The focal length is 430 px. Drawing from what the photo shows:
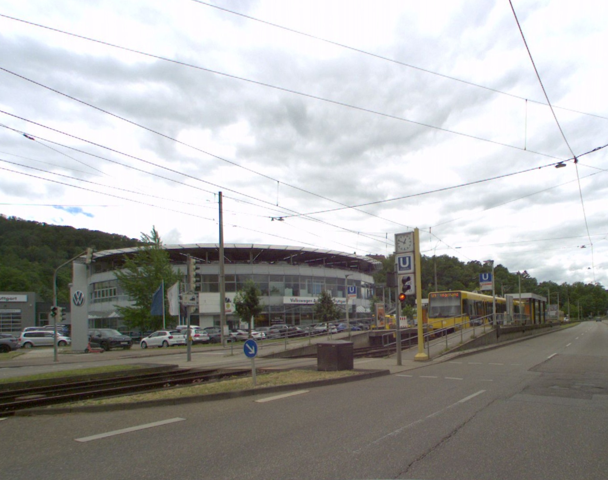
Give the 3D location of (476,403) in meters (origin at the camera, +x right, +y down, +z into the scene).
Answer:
(3.07, 2.85, 7.00)

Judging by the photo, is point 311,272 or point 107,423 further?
point 311,272

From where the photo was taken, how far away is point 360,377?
34.1 ft

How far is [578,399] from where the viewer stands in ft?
22.9

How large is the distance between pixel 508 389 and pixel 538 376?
264 cm

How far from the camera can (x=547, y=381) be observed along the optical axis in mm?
9182

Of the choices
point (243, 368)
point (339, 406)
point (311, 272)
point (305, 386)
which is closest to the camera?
point (339, 406)

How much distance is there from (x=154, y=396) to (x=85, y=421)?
4.89 ft

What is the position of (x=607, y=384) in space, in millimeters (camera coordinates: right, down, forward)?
(6904, 3167, 8497)

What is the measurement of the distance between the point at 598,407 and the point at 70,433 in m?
8.02

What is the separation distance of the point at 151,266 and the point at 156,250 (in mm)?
3073

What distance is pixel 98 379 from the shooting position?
44.8 ft

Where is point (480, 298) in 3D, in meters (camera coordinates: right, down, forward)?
(13.18, 4.19, 30.36)

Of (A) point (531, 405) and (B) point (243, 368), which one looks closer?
(A) point (531, 405)

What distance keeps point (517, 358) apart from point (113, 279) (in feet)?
209

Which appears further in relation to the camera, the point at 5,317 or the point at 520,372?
the point at 5,317

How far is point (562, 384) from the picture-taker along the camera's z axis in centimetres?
868

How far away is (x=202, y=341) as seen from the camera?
38.3m

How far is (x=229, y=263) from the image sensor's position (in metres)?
64.3

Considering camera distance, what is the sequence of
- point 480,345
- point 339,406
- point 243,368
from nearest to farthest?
1. point 339,406
2. point 243,368
3. point 480,345

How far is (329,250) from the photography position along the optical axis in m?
67.5

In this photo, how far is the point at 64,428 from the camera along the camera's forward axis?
615 cm

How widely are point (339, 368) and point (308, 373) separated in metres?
1.03
